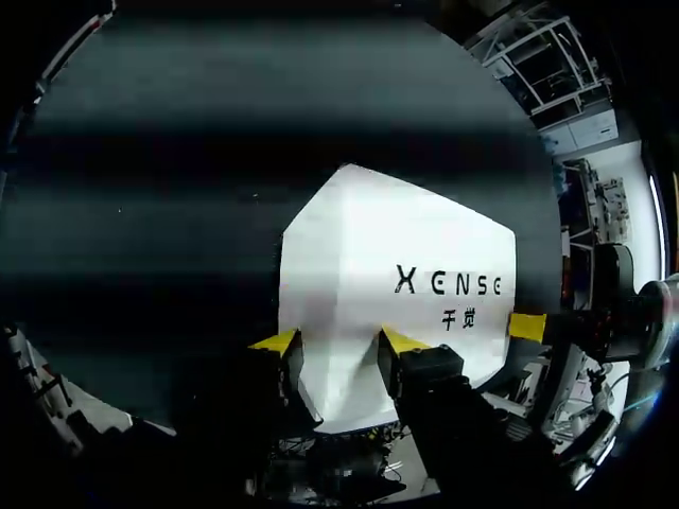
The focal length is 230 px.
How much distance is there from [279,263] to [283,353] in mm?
65

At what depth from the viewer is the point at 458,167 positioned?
20.9cm

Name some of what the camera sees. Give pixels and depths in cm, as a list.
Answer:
- white box [403, 245]: 12.0 cm

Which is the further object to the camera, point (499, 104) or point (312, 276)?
point (499, 104)

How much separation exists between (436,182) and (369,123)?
3.24 inches

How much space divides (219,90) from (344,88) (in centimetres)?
10.8

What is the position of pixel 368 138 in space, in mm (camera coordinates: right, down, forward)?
(22, -91, 167)

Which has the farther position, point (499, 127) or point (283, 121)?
point (499, 127)

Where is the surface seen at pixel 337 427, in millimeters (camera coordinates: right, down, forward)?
(-2, 109, 104)

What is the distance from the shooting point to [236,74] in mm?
128

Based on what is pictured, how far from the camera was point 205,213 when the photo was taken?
11.9 centimetres

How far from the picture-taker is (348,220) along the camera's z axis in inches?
4.30

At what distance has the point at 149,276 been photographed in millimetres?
101

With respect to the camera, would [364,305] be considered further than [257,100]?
No

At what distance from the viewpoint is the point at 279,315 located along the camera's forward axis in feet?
0.358

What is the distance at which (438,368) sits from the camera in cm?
6.9

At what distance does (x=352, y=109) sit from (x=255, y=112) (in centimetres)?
8.1

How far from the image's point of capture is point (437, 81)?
223 mm
